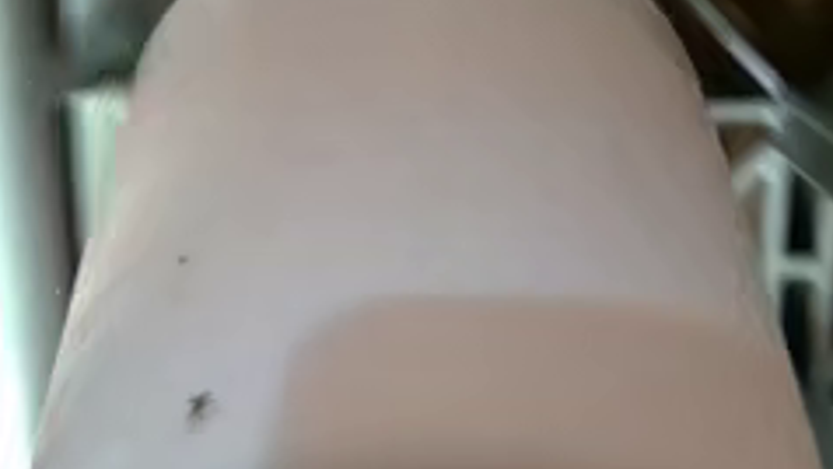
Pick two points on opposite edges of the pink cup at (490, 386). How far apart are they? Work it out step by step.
True size ≈ 5.2 cm
Edge pixels: (50, 386), (792, 386)
Size in pixels = 792 - 50 = 742 px
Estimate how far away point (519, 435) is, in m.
0.064
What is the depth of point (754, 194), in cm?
19.9
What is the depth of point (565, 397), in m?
0.066
